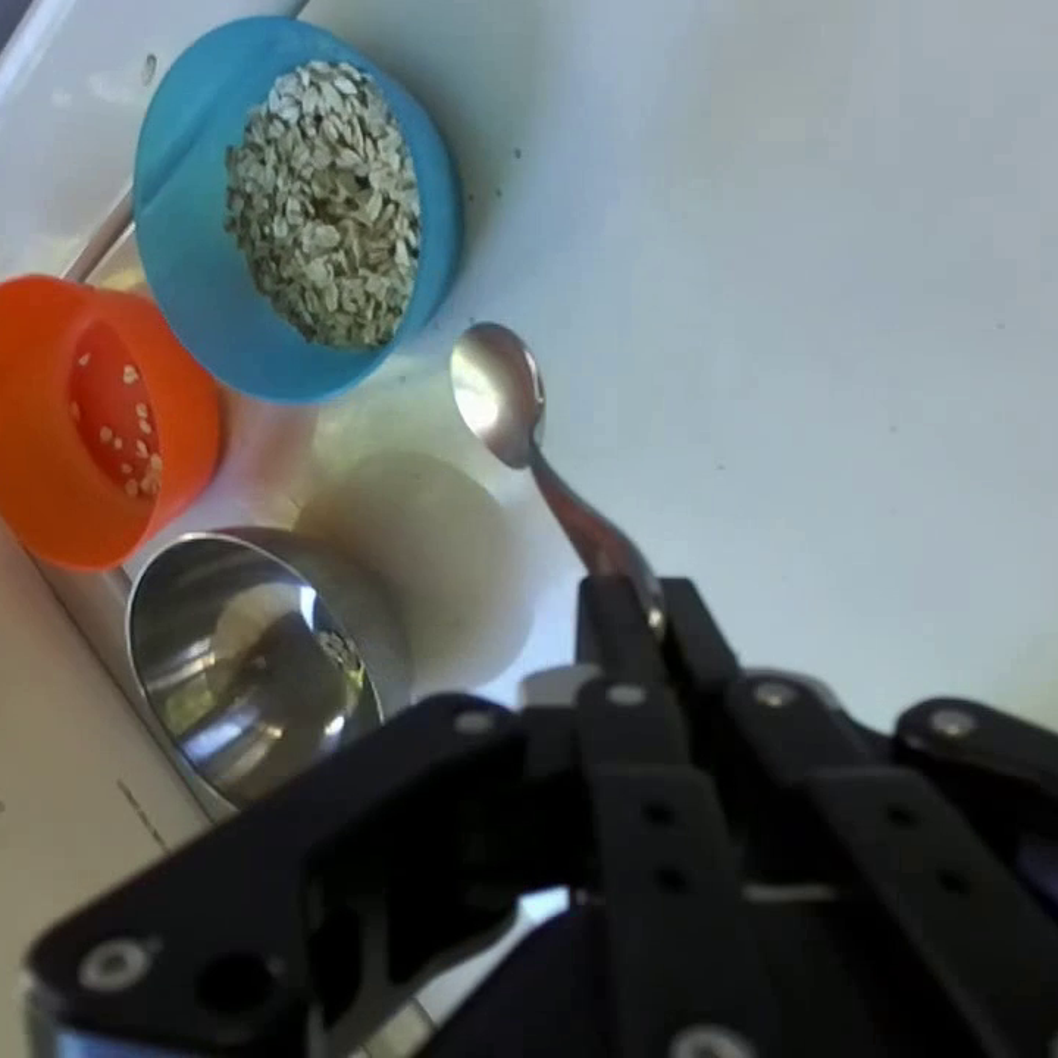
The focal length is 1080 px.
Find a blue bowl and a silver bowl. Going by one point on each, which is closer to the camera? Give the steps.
Blue bowl: at (249, 347), depth ~ 38.4 cm
Silver bowl: at (269, 659), depth ~ 42.9 cm
Compare the depths: 38.4 < 42.9
Answer: blue bowl
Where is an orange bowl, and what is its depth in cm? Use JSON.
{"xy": [85, 398], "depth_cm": 47.8}
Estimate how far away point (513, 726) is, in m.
0.120
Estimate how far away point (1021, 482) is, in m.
0.304
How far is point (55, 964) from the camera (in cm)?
8.4
